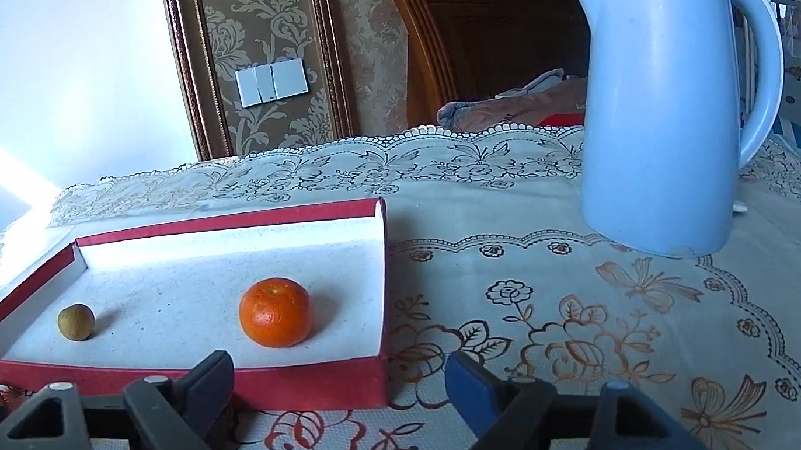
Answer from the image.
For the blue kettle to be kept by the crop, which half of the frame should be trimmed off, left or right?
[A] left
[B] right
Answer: A
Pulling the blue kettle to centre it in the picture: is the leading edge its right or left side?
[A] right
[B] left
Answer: B
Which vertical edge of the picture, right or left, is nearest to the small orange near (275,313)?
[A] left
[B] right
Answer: A
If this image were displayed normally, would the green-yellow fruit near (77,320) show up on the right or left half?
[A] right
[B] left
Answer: B
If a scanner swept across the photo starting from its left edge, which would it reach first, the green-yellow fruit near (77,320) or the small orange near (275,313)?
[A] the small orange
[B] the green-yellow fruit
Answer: B
